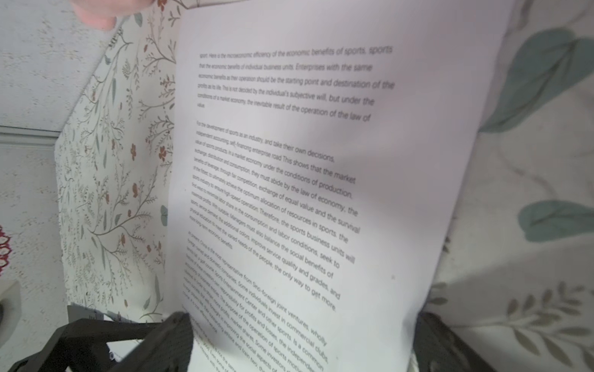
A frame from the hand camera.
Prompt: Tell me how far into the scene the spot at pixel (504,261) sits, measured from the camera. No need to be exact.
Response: 0.08 m.

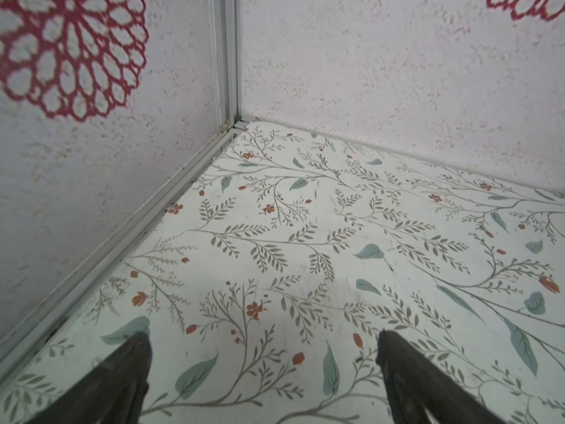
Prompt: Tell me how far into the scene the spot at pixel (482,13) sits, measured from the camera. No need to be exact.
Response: 0.31 m.

